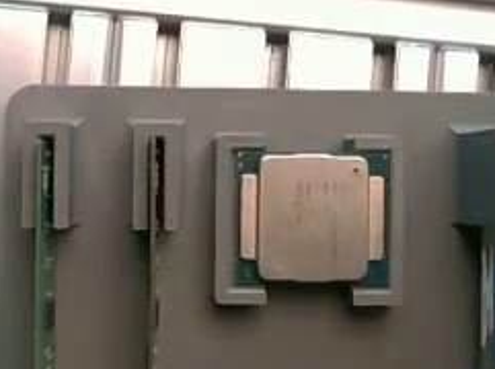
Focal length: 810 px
The square silver processor chip at <313, 197> measures 3.9 cm across.
